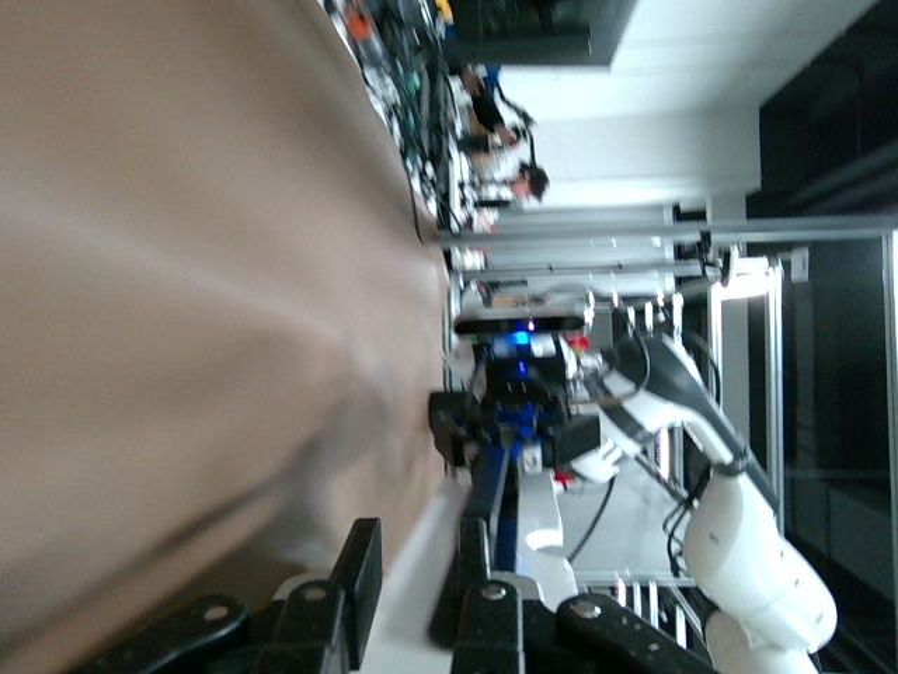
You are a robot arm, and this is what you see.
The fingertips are 0.154 meters off the table.
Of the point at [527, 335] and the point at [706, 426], the point at [527, 335] is lower.
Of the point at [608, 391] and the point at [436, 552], the point at [608, 391] is higher.
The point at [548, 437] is 0.204 meters above the table.
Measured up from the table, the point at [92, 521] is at 0.000 meters.
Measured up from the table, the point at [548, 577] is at 0.194 meters.
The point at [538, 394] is 0.199 meters above the table.
